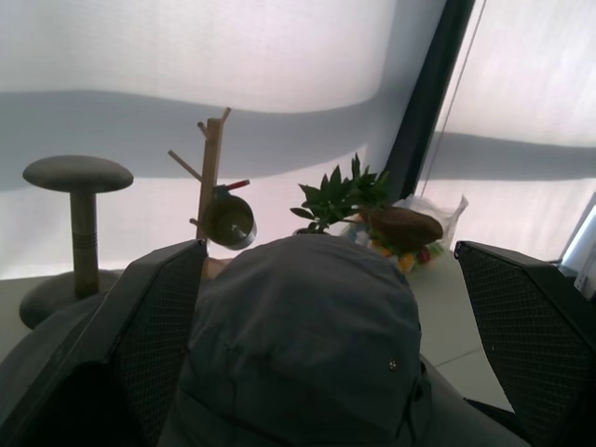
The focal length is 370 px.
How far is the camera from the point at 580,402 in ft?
0.20

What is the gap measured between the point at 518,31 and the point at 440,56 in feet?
0.85

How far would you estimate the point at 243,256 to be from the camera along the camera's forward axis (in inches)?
9.48

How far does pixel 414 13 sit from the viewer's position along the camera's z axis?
0.86m

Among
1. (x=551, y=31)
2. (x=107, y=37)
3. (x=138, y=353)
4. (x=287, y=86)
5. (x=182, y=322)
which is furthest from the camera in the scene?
(x=551, y=31)

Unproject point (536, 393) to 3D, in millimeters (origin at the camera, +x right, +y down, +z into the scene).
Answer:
(47, 33, 72)

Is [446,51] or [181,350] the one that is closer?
[181,350]

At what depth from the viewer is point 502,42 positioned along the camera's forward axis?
0.98 metres

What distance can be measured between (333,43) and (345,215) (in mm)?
382

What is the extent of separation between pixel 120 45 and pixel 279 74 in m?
0.30

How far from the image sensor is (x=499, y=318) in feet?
0.28

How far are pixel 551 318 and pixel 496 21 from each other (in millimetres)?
1138

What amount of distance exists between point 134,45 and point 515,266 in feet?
2.21

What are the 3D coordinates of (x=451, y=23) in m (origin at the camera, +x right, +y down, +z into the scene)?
(0.383, -0.504, 0.906)

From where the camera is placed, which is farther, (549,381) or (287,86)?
(287,86)

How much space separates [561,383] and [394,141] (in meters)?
1.04

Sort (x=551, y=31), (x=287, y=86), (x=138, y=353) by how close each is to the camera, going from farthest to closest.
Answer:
1. (x=551, y=31)
2. (x=287, y=86)
3. (x=138, y=353)

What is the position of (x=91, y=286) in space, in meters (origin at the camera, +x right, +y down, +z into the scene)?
(-0.253, 0.075, 0.448)

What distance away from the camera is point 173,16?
23.80 inches

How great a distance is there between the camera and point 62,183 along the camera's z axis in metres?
0.36

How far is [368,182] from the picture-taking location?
71.5 cm

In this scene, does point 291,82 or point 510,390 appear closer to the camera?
point 510,390

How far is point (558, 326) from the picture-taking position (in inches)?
2.64
